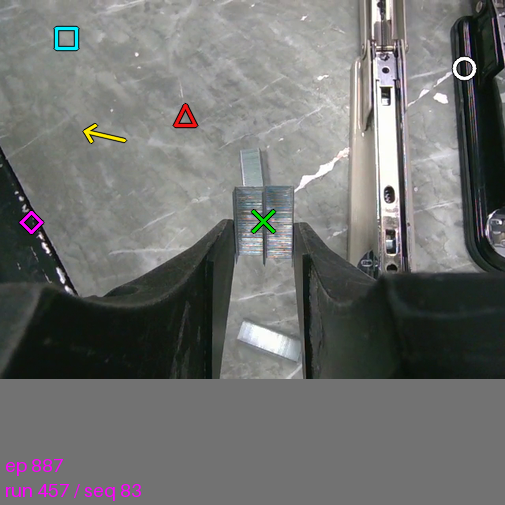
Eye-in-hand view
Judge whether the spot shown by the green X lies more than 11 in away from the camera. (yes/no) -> No.
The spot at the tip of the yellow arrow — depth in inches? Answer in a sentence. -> It's 9.6 in away.
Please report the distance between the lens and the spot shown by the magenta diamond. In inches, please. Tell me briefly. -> 9.3 in or so.
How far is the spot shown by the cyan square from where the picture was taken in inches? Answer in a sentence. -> Its depth is about 10.4 in.
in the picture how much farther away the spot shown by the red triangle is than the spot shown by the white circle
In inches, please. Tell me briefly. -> Roughly 1.5 in.
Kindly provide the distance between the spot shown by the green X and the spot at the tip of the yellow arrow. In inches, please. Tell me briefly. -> Around 6.5 in, point to point.
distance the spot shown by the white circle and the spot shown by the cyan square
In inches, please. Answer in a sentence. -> That's roughly 10.9 in.
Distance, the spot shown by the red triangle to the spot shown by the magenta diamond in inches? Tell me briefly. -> Looks like 4.9 in.
